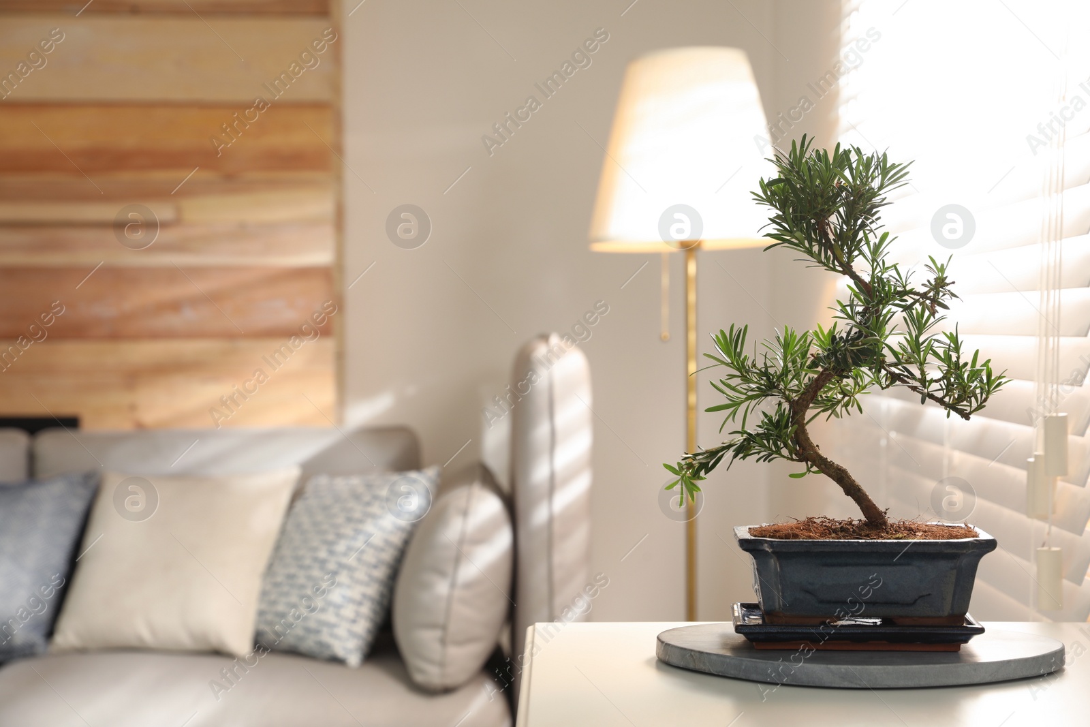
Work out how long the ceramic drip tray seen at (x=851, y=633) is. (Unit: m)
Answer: That's around 0.225 m.
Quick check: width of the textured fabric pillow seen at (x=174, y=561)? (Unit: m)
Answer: About 0.369 m.
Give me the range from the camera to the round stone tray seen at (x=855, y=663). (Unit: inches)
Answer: About 41.3 in from the camera.
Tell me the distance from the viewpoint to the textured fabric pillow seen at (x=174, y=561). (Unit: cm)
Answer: Somewhere near 208.2 cm.
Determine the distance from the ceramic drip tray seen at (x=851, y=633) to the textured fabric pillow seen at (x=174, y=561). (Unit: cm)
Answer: approx 136.8 cm
